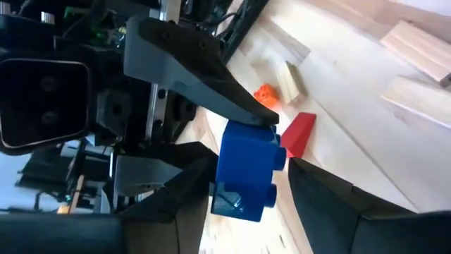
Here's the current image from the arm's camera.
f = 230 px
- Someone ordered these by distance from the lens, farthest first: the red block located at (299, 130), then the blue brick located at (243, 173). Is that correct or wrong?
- correct
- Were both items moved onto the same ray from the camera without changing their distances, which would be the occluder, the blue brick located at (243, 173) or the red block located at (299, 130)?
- the blue brick
